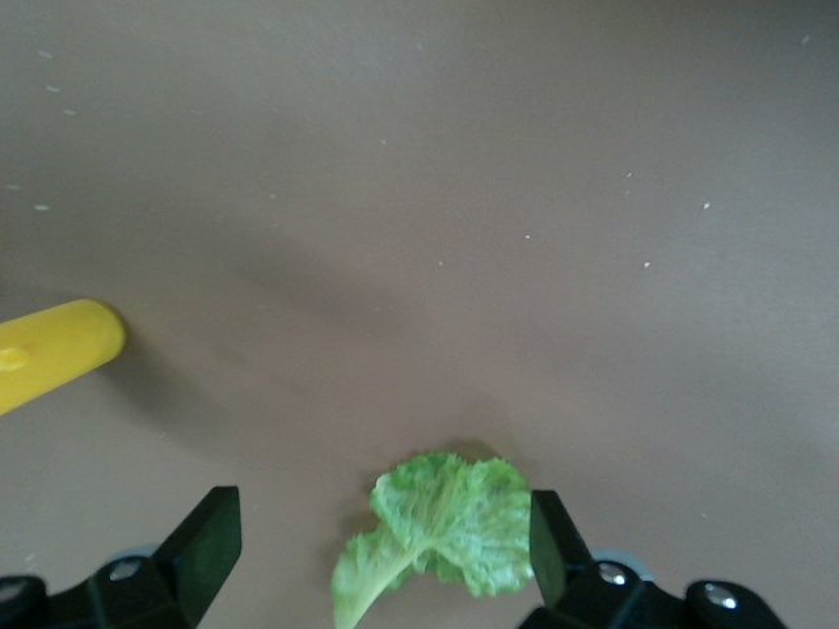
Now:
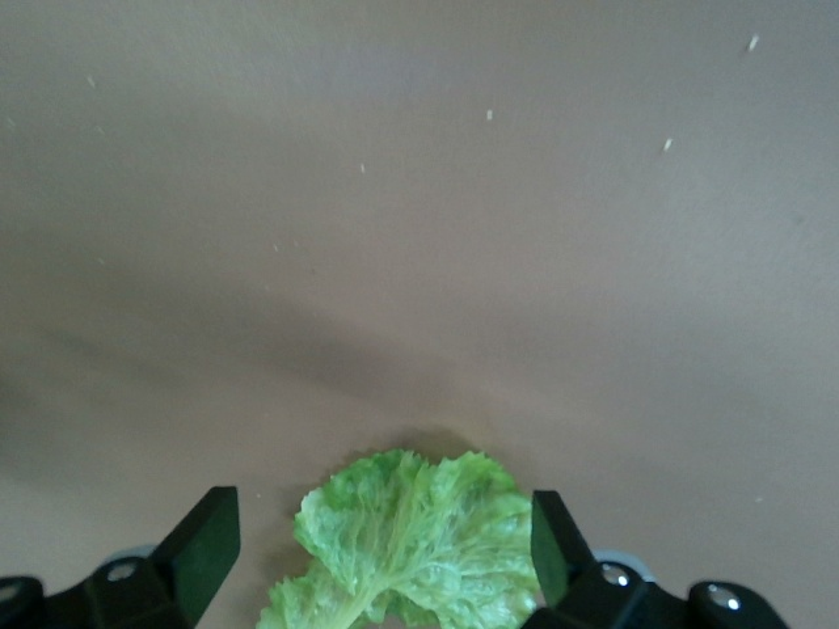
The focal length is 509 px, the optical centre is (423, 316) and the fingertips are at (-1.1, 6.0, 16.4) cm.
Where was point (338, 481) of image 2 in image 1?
[402, 470]
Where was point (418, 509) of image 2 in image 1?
[457, 493]
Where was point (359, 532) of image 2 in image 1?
[413, 507]
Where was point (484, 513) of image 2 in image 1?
[502, 502]
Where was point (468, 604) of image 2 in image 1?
[485, 567]
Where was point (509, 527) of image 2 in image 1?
[519, 514]
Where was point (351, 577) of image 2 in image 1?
[406, 536]
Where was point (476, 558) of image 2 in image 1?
[494, 535]
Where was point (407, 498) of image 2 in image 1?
[449, 486]
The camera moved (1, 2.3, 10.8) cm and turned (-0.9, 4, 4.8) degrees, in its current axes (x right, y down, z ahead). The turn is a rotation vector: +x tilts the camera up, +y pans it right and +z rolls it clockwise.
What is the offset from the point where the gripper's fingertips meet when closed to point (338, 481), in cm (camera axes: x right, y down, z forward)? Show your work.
In image 1: (402, 470)
Lens distortion: small
Without the rotation = (402, 470) rotated by (0.9, -4, -4.8) degrees = (379, 465)
Shift in x = 379 - 338 = 41 px
Pixels from centre = 379 - 423 = -44 px
Depth = (focal length · move right - pixels from centre · move ahead) / shift = (509 · 1 - (-44) · 10.8) / 41 = (509 - (-475.2)) / 41 = 984.2 / 41 = 24.0 cm
Right of the camera = (x - centre x) · depth / focal length = (338 - 423) · 24.0 / 509 = -4.0 cm
Down from the camera = (y - centre y) · depth / focal length = (481 - 316) · 24.0 / 509 = 7.8 cm
From the fingertips = (right, down, depth) - fingertips = (-4.0, 7.8, 24.0) - (-1.1, 6.0, 16.4) = (-2.9, 1.8, 7.6) cm
If I closed now, would that point be between the fingertips? no
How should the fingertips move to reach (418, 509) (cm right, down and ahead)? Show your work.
In image 1: (457, 493)
Lens distortion: small
Without the rotation = (457, 493) rotated by (0.9, -4, -4.8) degrees = (436, 482)
Shift in y = 482 - 509 = -27 px
Pixels from centre = 482 - 316 = 166 px
Depth = (focal length · move down - pixels from centre · move ahead) / shift = (509 · 2.3 - 166 · 10.8) / (-27) = (1170.7 - 1792.8) / (-27) = -622.1 / (-27) = 23.0 cm
Right of the camera = (x - centre x) · depth / focal length = (418 - 423) · 23.0 / 509 = -0.2 cm
Down from the camera = (y - centre y) · depth / focal length = (509 - 316) · 23.0 / 509 = 8.7 cm
From the fingertips = (right, down, depth) - fingertips = (-0.2, 8.7, 23.0) - (-1.1, 6.0, 16.4) = (0.9, 2.7, 6.6) cm
If I closed now, would that point be between the fingertips? no
